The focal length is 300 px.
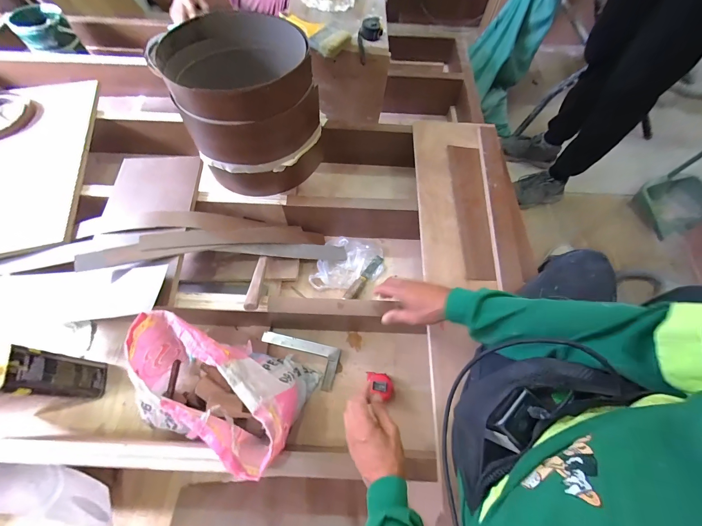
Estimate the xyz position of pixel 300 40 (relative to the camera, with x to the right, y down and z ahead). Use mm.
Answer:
(-113, -500, 661)

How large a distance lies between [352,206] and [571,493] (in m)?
0.684

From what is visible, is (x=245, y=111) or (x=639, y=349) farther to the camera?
(x=245, y=111)

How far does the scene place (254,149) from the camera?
64.4cm

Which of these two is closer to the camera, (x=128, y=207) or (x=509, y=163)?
(x=128, y=207)

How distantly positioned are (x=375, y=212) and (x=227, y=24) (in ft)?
1.742

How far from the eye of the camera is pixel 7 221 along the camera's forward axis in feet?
3.203

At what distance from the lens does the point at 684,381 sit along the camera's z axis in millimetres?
301

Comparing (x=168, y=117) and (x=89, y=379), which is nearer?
(x=89, y=379)

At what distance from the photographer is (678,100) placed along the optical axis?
4.564ft

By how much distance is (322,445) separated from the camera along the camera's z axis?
0.668m

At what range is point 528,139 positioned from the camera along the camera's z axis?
47.74 inches

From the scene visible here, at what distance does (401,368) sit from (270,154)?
60.6 cm

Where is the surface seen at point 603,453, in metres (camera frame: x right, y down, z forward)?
(0.164, 0.124, 0.192)

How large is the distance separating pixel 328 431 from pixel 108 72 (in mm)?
1309

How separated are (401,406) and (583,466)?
0.570 meters

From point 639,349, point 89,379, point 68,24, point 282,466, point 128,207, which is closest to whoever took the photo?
point 639,349

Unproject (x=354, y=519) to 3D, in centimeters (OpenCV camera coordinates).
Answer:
(0.7, 50.9, 58.6)

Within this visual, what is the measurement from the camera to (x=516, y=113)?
1288 millimetres

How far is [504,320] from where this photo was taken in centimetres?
45.5

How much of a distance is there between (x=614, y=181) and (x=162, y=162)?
6.070 feet

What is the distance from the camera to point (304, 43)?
0.677m

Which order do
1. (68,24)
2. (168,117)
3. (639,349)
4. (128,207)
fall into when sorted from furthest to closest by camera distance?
(68,24) > (168,117) > (128,207) > (639,349)
